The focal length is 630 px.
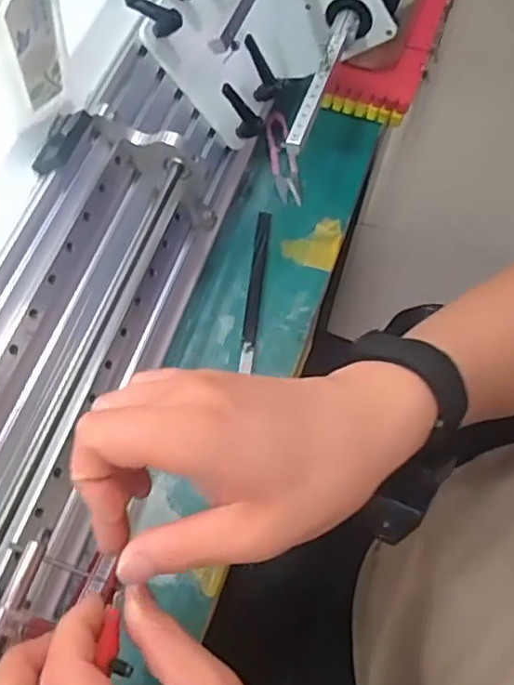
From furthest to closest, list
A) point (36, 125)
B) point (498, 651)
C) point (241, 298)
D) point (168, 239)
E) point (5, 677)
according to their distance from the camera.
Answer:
point (241, 298)
point (168, 239)
point (36, 125)
point (498, 651)
point (5, 677)

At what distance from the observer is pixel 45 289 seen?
1.235ft

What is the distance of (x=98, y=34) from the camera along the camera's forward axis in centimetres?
50.0

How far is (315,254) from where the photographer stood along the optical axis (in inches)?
20.99

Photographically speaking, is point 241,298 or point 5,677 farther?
point 241,298

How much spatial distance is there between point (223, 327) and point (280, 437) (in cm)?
24.4

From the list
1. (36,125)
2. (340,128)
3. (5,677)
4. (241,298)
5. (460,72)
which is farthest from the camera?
(460,72)

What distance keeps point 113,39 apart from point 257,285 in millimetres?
223

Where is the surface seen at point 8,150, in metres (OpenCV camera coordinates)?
(-0.159, -0.123, 0.400)

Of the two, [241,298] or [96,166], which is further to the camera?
[241,298]

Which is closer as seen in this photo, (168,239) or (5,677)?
(5,677)

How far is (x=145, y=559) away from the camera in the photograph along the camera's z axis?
27.6 centimetres

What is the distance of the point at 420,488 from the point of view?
1.089ft

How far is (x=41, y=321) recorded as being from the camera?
37.1 centimetres

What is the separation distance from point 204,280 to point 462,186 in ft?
4.905

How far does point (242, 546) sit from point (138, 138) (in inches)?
11.19

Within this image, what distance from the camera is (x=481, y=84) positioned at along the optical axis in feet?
5.514

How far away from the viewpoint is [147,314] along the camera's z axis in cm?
43.4

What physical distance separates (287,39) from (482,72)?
1.338 meters

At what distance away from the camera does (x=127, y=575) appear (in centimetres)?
27.7

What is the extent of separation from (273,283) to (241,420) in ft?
0.896

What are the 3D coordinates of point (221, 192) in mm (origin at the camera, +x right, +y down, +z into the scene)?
(-31, -127, 538)

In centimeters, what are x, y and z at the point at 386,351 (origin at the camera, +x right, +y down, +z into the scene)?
(6.6, 0.5, 32.7)
